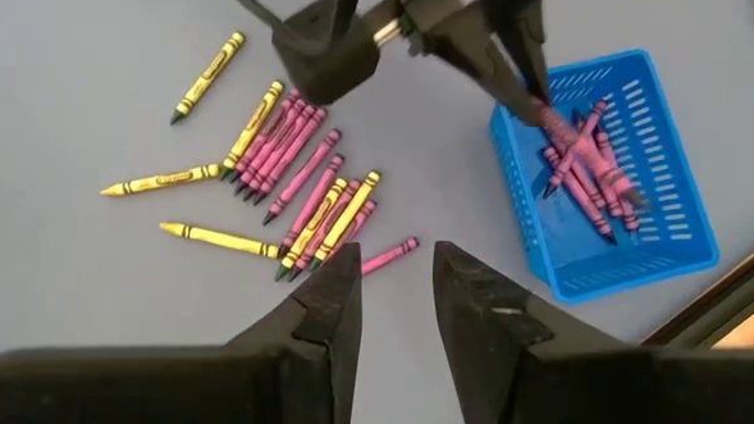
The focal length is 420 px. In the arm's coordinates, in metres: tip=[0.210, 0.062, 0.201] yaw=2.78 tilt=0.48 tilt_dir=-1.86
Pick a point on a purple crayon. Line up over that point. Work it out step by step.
Purple crayon: at (405, 249)
Spot straight below the gripper: (388, 247)
Gap right in the picture ≈ 0.012 m
Gap up in the picture ≈ -0.002 m
Picture right, in the arm's axes = (cos(yaw), sin(yaw)) = (cos(2.78), sin(2.78)) = (-0.935, 0.354)
Picture up, in the arm's axes = (-sin(yaw), cos(yaw)) = (-0.354, -0.935)
Move = gap right · picture right + gap up · picture up = 0.012 · (-0.935, 0.354) + (-0.002) · (-0.354, -0.935) = (-0.011, 0.006) m
Goal = tip + move = (0.210, 0.062) + (-0.011, 0.006) = (0.199, 0.068) m
Length of the move = √((-0.011)² + 0.006²) = 0.013 m
Lined up already (within 0.02 m)? 0.013 < 0.02, so yes
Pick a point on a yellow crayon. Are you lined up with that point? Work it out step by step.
Yellow crayon: at (233, 44)
Spot straight below the gripper: (388, 247)
Gap right in the picture ≈ -0.122 m
Gap up in the picture ≈ 0.159 m
Picture right, in the arm's axes = (cos(yaw), sin(yaw)) = (cos(2.78), sin(2.78)) = (-0.935, 0.354)
Picture up, in the arm's axes = (-sin(yaw), cos(yaw)) = (-0.354, -0.935)
Move = gap right · picture right + gap up · picture up = -0.122 · (-0.935, 0.354) + 0.159 · (-0.354, -0.935) = (0.058, -0.192) m
Goal = tip + move = (0.210, 0.062) + (0.058, -0.192) = (0.268, -0.130) m
Length of the move = √(0.058² + (-0.192)²) = 0.201 m
Lined up (within 0.02 m)? 0.201 ≥ 0.02, so no
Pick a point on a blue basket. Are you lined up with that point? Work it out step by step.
Blue basket: at (586, 268)
Spot straight below the gripper: (388, 247)
Gap right in the picture ≈ 0.144 m
Gap up in the picture ≈ -0.015 m
Picture right, in the arm's axes = (cos(yaw), sin(yaw)) = (cos(2.78), sin(2.78)) = (-0.935, 0.354)
Picture up, in the arm's axes = (-sin(yaw), cos(yaw)) = (-0.354, -0.935)
Move = gap right · picture right + gap up · picture up = 0.144 · (-0.935, 0.354) + (-0.015) · (-0.354, -0.935) = (-0.129, 0.065) m
Goal = tip + move = (0.210, 0.062) + (-0.129, 0.065) = (0.081, 0.127) m
Length of the move = √((-0.129)² + 0.065²) = 0.144 m
Lined up (within 0.02 m)? 0.144 ≥ 0.02, so no
